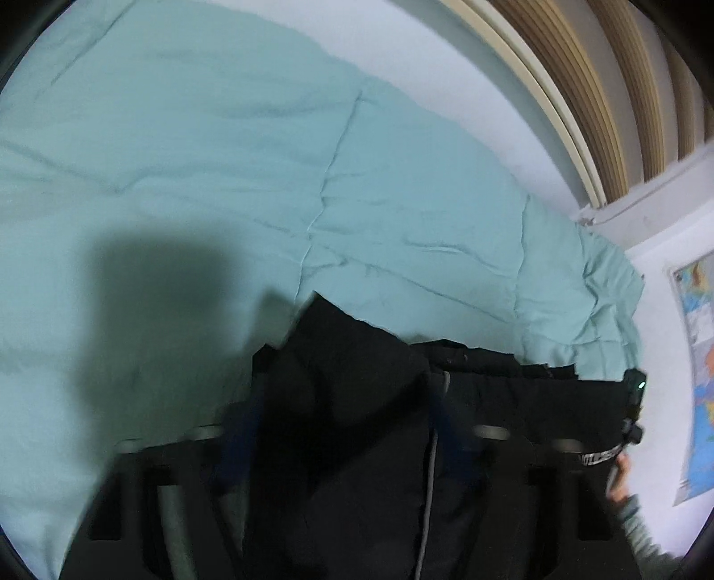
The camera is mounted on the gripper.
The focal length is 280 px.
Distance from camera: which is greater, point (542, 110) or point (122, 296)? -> Point (542, 110).
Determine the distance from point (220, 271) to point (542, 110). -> 613 mm.
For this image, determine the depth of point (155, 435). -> 103 mm.
